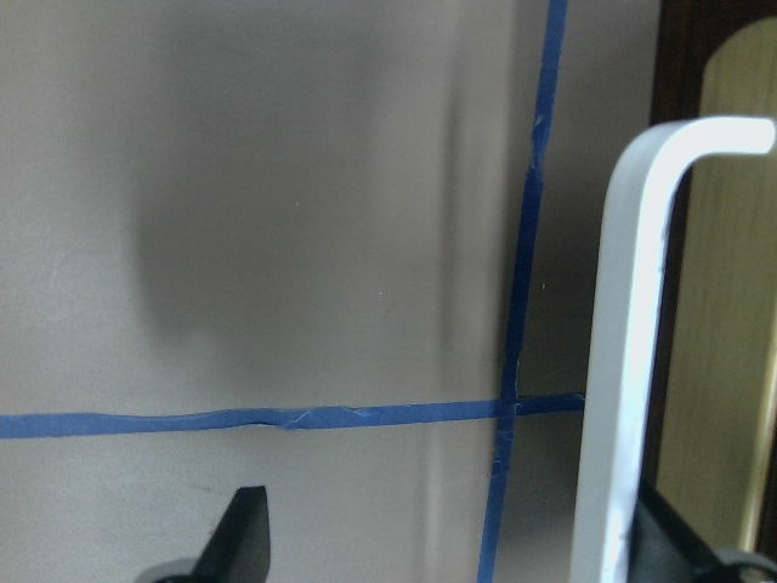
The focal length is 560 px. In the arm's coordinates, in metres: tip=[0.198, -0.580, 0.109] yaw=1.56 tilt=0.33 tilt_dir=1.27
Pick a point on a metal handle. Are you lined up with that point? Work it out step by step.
Metal handle: pixel (619, 366)
Spot straight below the gripper: (341, 368)
Offset right in the image ≈ 0.047 m
Offset up in the image ≈ 0.039 m
Image right, in the arm's axes = (cos(yaw), sin(yaw)) = (cos(1.56), sin(1.56)) = (0.011, 1.000)
Image up, in the arm's axes = (-sin(yaw), cos(yaw)) = (-1.000, 0.011)
Move = offset right × image right + offset up × image up = 0.047 × (0.011, 1.000) + 0.039 × (-1.000, 0.011) = (-0.038, 0.047) m
New position = tip + move = (0.198, -0.580) + (-0.038, 0.047) = (0.160, -0.533) m
Distance to move = √((-0.038)² + 0.047²) = 0.060 m
Lined up (within 0.02 m)? 0.060 ≥ 0.02, so no
